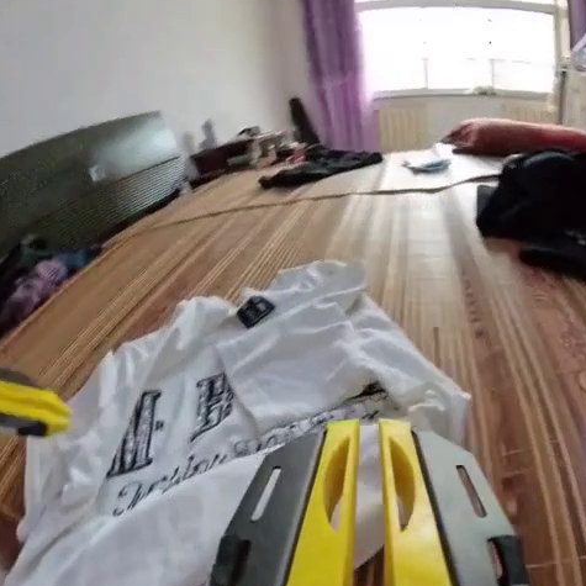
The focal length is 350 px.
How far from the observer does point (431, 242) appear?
529 mm

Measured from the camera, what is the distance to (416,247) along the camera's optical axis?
52.5 centimetres

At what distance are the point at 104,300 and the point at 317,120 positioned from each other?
3.575 metres

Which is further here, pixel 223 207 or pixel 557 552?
pixel 223 207

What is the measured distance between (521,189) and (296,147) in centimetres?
248.2

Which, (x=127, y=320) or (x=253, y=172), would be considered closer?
(x=127, y=320)

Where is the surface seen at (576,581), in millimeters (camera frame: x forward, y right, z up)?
(92, 142, -142)

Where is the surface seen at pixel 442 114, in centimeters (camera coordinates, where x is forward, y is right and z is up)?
(328.8, 143.3, 196.9)

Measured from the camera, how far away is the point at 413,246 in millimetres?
532

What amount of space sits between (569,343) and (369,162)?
4.162ft

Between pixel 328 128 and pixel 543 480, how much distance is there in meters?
3.985

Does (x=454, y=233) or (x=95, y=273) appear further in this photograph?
(x=95, y=273)

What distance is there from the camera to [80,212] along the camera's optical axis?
4.823 feet

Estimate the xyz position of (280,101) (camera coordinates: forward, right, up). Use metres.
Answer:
(3.518, -0.209, 2.019)

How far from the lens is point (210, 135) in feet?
7.626

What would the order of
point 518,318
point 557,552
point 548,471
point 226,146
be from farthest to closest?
point 226,146 > point 518,318 > point 548,471 > point 557,552

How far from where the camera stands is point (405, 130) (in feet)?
11.452

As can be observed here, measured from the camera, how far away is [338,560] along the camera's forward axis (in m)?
0.055

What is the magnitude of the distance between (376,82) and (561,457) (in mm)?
4102

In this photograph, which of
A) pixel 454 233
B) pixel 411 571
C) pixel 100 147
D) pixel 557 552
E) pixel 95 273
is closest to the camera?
pixel 411 571

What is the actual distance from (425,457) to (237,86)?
331.3 cm

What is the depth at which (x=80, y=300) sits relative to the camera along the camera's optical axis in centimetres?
77.9

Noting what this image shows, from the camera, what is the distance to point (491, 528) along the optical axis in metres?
0.054
